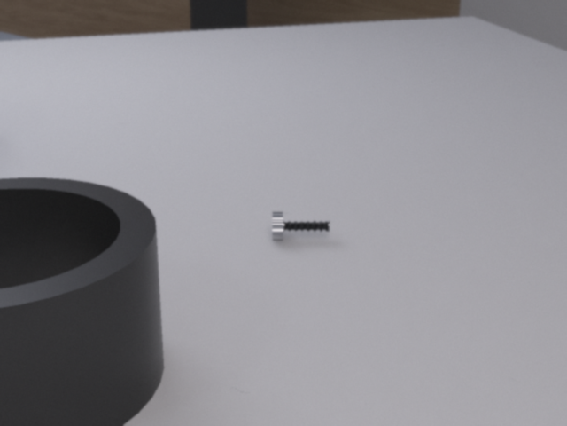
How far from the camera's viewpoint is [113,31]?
4444mm

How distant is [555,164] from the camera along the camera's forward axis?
18.59 inches

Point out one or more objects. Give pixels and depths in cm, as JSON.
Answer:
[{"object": "bolt", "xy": [293, 226], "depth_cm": 37.9}]

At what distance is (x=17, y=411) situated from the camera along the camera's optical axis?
9.33 inches

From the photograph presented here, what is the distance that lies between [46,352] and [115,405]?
0.031 metres

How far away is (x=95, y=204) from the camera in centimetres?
29.4

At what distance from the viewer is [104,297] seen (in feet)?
0.795

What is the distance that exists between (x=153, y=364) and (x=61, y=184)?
7.4cm

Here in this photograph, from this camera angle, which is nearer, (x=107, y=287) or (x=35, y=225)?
(x=107, y=287)

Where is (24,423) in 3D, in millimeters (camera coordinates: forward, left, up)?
(239, 68, -55)

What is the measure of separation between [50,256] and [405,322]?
0.124 meters

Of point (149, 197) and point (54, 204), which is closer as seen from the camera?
point (54, 204)

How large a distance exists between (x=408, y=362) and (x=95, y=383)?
4.01 inches

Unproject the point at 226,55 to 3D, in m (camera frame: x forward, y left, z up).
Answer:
(0.712, 0.045, 0.123)

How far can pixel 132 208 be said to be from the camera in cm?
28.6

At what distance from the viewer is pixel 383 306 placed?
0.328 metres

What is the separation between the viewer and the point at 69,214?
0.303m

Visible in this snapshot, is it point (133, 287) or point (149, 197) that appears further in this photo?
point (149, 197)
